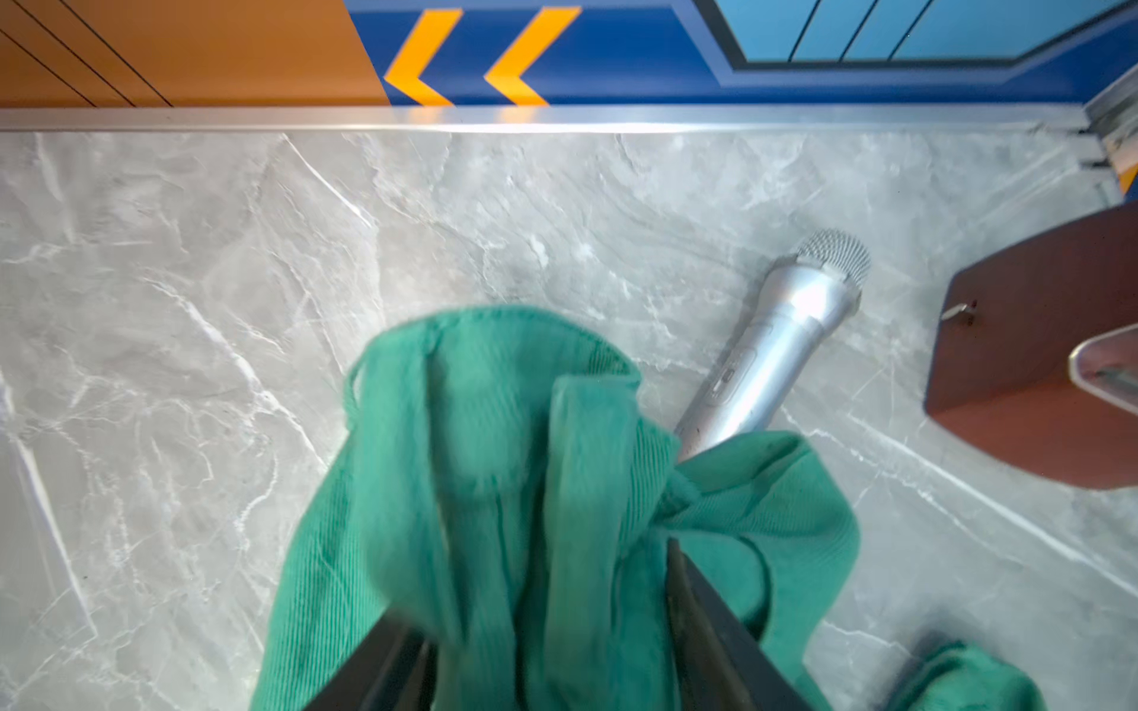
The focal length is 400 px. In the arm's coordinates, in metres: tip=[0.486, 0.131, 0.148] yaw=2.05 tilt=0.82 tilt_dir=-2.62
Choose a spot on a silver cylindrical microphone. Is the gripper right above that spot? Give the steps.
Silver cylindrical microphone: pixel (812, 285)
Going straight down, the gripper lands at: (570, 535)
Gap right in the picture ≈ 0.132 m
Gap up in the picture ≈ 0.120 m
Picture right, in the arm's axes = (cos(yaw), sin(yaw)) = (cos(2.05), sin(2.05)) = (-0.461, 0.887)
Picture up, in the arm's axes = (-sin(yaw), cos(yaw)) = (-0.887, -0.461)
Move = gap right × picture right + gap up × picture up = 0.132 × (-0.461, 0.887) + 0.120 × (-0.887, -0.461) = (-0.167, 0.062) m
Goal = tip + move = (0.486, 0.131) + (-0.167, 0.062) = (0.319, 0.193) m
Length of the move = √((-0.167)² + 0.062²) = 0.178 m
Lined up (within 0.02 m)? 0.178 ≥ 0.02, so no
